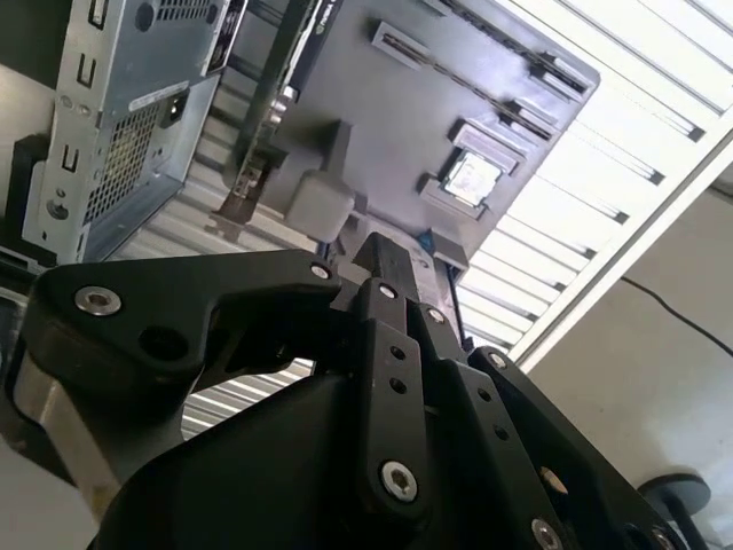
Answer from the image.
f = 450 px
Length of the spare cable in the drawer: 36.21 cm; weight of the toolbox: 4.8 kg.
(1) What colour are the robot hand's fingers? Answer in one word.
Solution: Black
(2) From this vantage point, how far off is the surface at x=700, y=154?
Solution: It's roughly 0.350 m from the lens.
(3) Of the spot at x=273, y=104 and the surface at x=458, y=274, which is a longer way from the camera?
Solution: The surface at x=458, y=274 sits farther back.
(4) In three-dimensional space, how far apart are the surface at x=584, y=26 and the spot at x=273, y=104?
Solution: Close to 0.220 m.
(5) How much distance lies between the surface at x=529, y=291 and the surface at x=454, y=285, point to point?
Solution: Roughly 0.113 m.
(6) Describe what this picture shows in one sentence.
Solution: A black robotic hand with several jointed fingers reaches over a grey fixture holding computer parts on a slatted, light-coloured surface, with a metal computer case beside it.
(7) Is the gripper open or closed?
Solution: The fingers look mostly closed, with their tips close together.
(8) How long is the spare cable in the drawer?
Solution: The spare cable in the drawer is 36.21 cm long.
